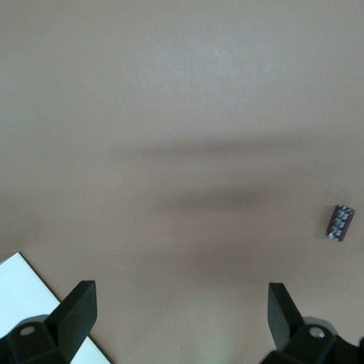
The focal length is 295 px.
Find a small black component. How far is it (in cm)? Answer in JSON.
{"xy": [341, 223], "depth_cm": 52.7}
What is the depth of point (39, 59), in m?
0.494
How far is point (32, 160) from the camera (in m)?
0.544
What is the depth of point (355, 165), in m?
0.523
